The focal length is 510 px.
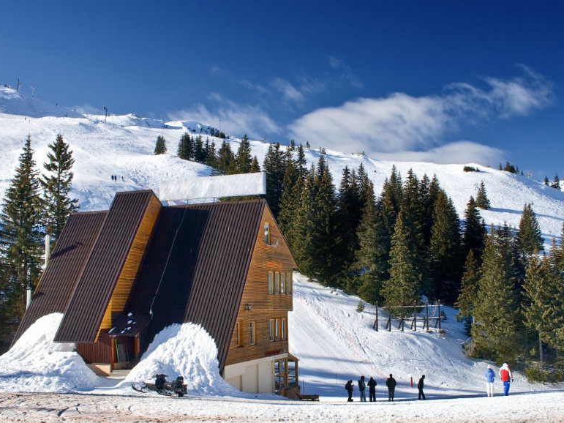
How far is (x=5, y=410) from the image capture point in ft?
42.9

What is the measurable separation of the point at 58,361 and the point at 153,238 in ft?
25.4

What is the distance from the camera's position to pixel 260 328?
25.8 metres

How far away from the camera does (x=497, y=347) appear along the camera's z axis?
125 ft

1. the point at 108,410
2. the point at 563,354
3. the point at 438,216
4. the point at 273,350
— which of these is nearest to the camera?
the point at 108,410

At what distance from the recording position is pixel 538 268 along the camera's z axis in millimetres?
40016

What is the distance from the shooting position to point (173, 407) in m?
13.8

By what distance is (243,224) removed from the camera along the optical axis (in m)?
25.9

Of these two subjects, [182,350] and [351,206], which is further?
[351,206]

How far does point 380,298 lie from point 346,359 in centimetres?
1114

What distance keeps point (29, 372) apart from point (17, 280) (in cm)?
2199

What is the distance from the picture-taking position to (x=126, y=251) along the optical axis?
25.6m

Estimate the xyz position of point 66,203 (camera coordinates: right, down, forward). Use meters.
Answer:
(-17.78, -0.63, 43.59)

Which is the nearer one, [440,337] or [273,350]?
[273,350]

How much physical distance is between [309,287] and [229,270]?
24.0m

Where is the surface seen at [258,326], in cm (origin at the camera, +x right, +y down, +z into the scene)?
(-115, 569, 2566)

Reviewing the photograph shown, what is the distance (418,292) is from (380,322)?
553 cm

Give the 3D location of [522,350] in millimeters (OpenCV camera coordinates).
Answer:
(18448, 10690, 38387)

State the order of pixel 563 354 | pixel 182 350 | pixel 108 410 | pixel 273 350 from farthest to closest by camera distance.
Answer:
pixel 563 354 → pixel 273 350 → pixel 182 350 → pixel 108 410

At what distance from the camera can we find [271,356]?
86.7 ft

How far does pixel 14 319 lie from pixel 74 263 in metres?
12.9

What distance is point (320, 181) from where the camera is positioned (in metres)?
59.6
